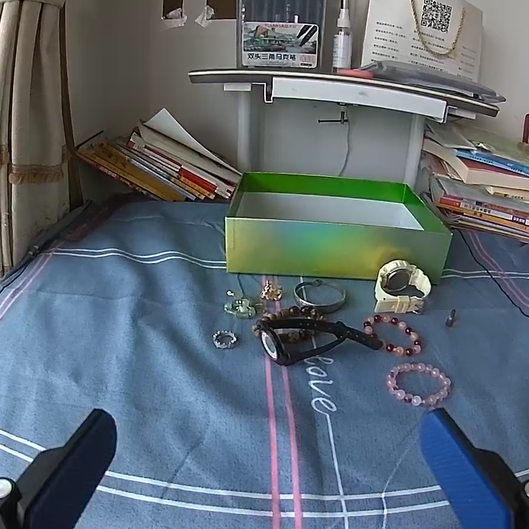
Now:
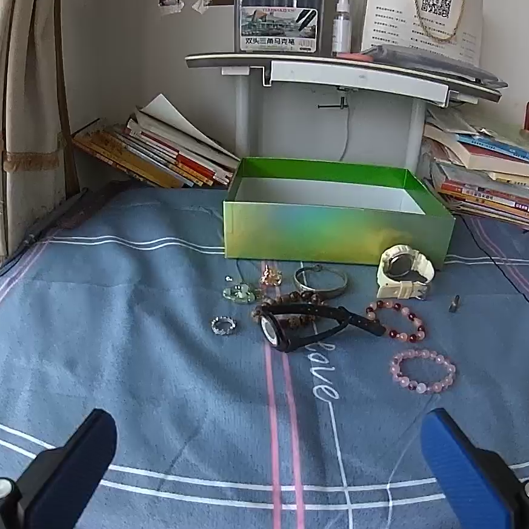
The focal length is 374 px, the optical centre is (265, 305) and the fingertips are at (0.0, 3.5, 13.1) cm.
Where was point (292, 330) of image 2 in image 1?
[291, 345]
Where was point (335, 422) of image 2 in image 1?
[332, 433]
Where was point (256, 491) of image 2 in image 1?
[256, 499]
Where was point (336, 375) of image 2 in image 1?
[334, 389]
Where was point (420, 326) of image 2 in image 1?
[416, 340]
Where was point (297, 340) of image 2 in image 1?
[296, 354]
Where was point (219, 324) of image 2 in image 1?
[220, 338]
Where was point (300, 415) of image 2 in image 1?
[299, 427]
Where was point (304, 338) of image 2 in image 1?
[303, 352]
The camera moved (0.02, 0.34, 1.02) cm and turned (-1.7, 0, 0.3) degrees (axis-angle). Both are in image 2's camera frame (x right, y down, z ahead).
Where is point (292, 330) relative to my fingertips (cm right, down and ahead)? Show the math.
In image 1: (291, 345)
Lens distortion: small
With the camera's turn undone = (291, 345) rotated by (1.7, 0, -0.3) degrees = (291, 334)
Disparity in y = 334 − 330 = 4 px, too small to triangulate
Estimated depth ≈ 34.5 cm
Right of the camera = (x − centre x) × depth / focal length = (292 − 265) × 34.5 / 374 = 2.5 cm
Down from the camera = (y − centre y) × depth / focal length = (330 − 305) × 34.5 / 374 = 2.3 cm
From the fingertips = (right, down, depth) − fingertips = (2.5, 2.3, 34.5) − (0.0, 3.5, 13.1) = (2.5, -1.2, 21.4) cm
If I closed now, would that point be between the fingertips? no
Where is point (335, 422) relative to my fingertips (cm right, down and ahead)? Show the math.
In image 1: (332, 433)
Lens distortion: small
With the camera's turn undone = (332, 433) rotated by (1.7, 0, -0.3) degrees = (332, 420)
Disparity in x = 332 − 335 = -3 px, too small to triangulate
Estimated depth ≈ 26.4 cm
Right of the camera ≈ 5.2 cm
Down from the camera ≈ 8.6 cm
From the fingertips = (right, down, depth) − fingertips = (5.2, 8.6, 26.4) − (0.0, 3.5, 13.1) = (5.2, 5.1, 13.3) cm
If I closed now, would that point be between the fingertips? no
